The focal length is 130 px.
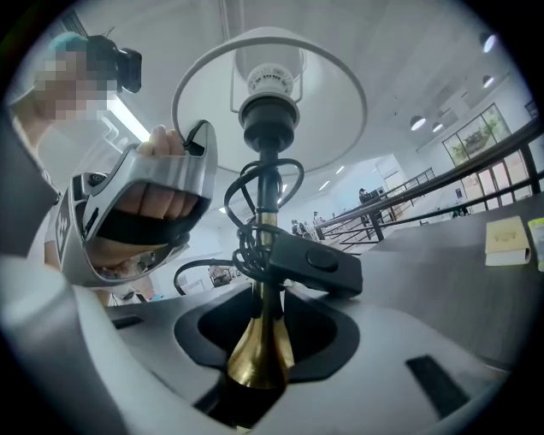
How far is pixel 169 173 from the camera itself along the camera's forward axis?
7.8 centimetres

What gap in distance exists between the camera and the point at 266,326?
0.083 meters

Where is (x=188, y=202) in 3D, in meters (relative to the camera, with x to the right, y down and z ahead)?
(-0.075, -0.013, 0.104)

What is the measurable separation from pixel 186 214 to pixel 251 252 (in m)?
0.073

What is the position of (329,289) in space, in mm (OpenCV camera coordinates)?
(36, 45, 71)

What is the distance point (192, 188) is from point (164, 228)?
45mm

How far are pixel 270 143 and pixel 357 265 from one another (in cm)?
12.6

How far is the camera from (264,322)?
0.085 metres

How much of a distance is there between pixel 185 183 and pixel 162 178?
0.018 meters

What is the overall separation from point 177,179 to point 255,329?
0.129 m

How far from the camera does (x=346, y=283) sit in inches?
2.73

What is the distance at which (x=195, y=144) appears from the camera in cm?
10.4

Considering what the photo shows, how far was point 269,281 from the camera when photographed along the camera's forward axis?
3.60 inches

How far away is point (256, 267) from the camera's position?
0.093 meters

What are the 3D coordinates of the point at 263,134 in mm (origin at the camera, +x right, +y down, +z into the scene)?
(-8, -79, 110)

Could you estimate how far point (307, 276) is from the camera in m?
0.070

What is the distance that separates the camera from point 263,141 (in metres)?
0.112

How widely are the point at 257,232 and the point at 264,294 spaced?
4.9 centimetres
